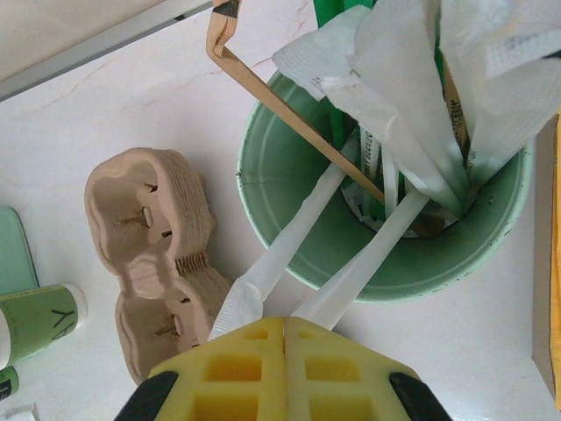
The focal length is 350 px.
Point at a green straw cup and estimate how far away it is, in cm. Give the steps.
Position in the image: (38, 316)
Edge pixels: (34, 290), (44, 346)
Apparent size = √((44 - 34)² + (346 - 290)²) = 57 px
Physical size ≈ 6.7 cm
Depth = focal length × physical size / apparent size = 350 × 6.7 / 57 = 41.1 cm
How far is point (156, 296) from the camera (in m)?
0.288
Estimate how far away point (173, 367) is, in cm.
6.6
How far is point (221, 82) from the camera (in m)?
0.331
